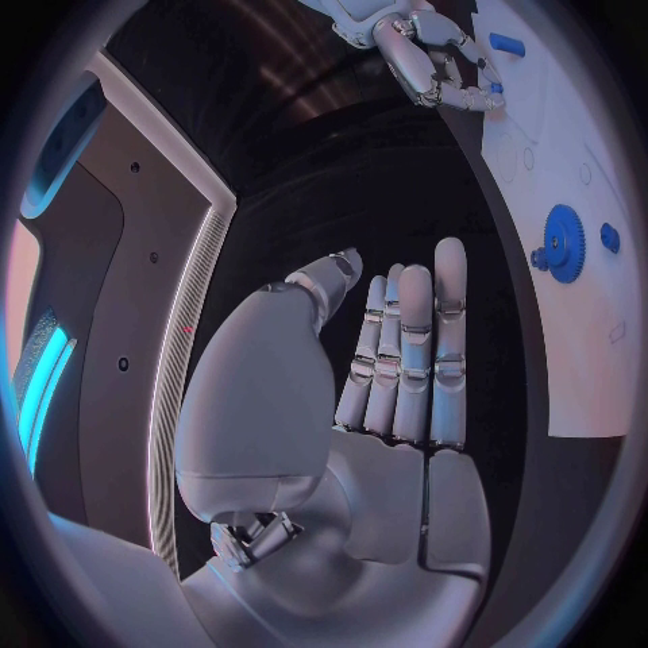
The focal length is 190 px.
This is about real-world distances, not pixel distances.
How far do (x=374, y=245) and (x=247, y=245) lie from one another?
92.8 centimetres

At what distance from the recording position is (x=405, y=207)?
756 mm

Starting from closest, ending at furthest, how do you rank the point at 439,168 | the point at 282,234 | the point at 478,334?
the point at 478,334
the point at 439,168
the point at 282,234

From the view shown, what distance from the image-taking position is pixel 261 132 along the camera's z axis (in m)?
1.125

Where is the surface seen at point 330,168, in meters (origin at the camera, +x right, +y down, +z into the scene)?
(0.025, -0.834, 1.045)

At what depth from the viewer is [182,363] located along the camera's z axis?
1.196m

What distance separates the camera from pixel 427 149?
0.772 meters

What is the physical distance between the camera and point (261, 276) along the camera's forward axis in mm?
1068

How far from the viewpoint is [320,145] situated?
1.133 m

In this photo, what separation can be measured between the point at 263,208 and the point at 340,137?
28.47 inches

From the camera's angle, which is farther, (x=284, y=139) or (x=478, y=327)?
(x=284, y=139)

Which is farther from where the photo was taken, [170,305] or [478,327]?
[170,305]

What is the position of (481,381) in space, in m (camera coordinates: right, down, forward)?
(0.493, 0.144, 0.447)

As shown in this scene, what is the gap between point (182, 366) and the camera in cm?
119.5

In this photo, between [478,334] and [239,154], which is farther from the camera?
[239,154]

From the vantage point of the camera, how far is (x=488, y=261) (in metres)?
0.551

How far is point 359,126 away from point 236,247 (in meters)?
1.169

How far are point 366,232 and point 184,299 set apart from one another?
4.702ft

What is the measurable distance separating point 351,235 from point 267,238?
23.48 inches

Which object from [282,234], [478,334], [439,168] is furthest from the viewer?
[282,234]

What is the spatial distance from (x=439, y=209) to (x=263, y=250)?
1024mm

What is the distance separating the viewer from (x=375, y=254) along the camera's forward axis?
0.770m

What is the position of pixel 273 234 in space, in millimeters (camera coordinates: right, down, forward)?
(-348, -477, 1116)
